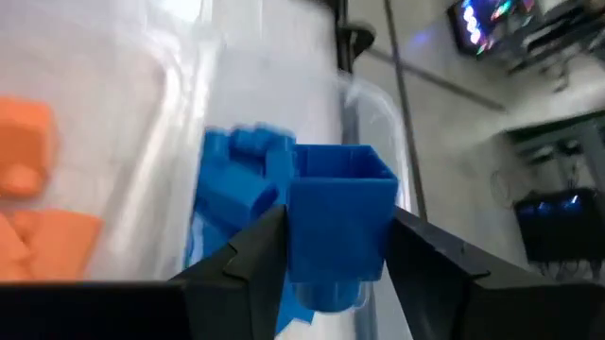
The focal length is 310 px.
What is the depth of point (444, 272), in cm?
6.6
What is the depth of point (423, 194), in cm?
185.1
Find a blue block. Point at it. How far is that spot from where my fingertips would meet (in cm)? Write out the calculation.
Where the fingertips would meet: pixel (331, 222), depth ≈ 10.9 cm
Blue block: pixel (343, 188), depth ≈ 8.6 cm
Forward = object depth − fingertip depth = 8.6 − 10.9 = -2.3 cm
Right of the fingertips ≈ 0.1 cm
Down from the fingertips ≈ -1.4 cm
Straight-line distance = √(forward² + right² + down²) = √((-2.3)² + 0.1² + (-1.4)²) = 2.7 cm
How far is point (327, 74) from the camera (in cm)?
48.7
